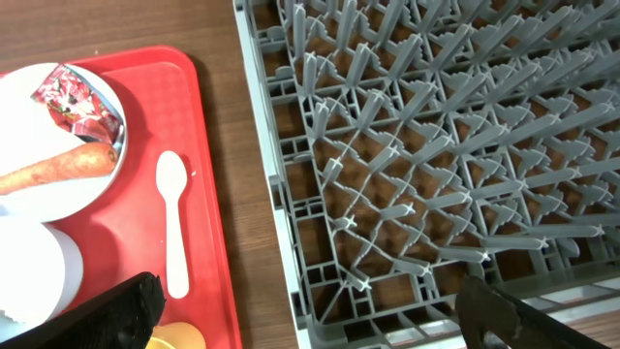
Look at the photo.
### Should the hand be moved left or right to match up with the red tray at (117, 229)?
left

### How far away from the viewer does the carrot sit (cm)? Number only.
32.3

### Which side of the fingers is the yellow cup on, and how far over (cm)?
left 12.0

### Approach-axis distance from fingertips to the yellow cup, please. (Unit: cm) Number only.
12.8

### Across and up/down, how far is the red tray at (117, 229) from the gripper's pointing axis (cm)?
left 21.3, down 13.0

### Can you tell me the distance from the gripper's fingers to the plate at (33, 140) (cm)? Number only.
42.3

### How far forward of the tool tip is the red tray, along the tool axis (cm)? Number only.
21.8

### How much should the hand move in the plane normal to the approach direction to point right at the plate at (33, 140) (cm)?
left 32.1, down 4.4

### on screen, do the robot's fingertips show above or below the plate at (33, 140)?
below

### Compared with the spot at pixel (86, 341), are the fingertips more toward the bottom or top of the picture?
top

